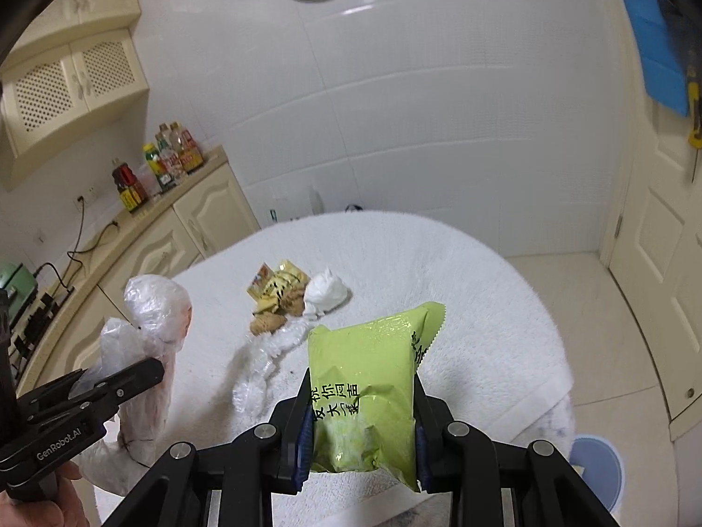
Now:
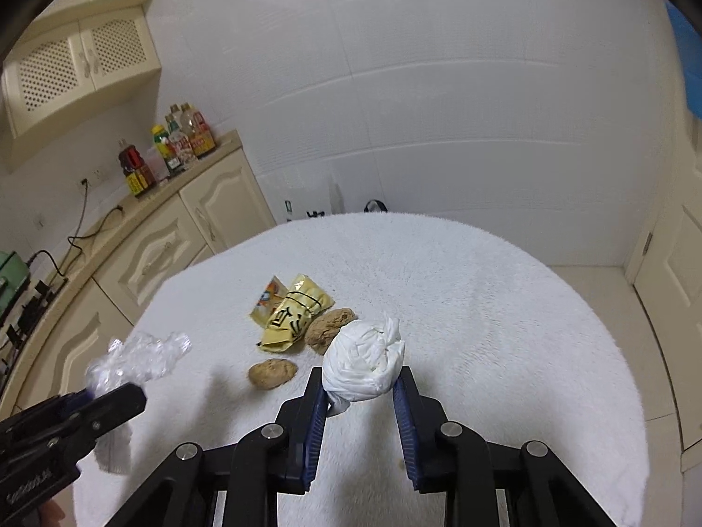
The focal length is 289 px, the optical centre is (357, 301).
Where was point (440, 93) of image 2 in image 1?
[407, 102]
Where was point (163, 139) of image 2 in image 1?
[154, 157]
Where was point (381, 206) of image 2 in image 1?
[358, 209]
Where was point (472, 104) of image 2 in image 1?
[437, 109]
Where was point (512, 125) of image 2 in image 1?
[476, 126]
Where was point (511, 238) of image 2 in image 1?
[484, 231]
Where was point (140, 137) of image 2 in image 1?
[131, 155]
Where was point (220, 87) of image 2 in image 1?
[205, 106]
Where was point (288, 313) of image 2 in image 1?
[274, 286]
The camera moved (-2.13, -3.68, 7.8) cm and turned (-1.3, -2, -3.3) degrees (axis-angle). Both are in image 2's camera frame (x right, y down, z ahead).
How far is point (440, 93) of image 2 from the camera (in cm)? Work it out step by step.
Match in image 1: (407, 102)
Lens distortion: too large to triangulate
Depth by eye ≈ 71.7 cm
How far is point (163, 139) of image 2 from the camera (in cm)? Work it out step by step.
Match in image 1: (154, 157)
Lens distortion: too large to triangulate
Depth by eye ≈ 79.3 cm
